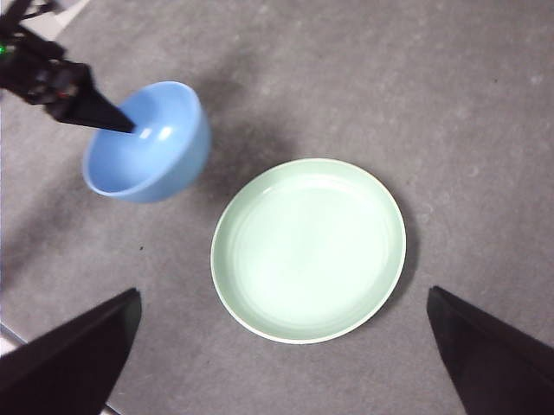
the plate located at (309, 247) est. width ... 20 cm.
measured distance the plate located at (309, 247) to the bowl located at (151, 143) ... 21 cm.
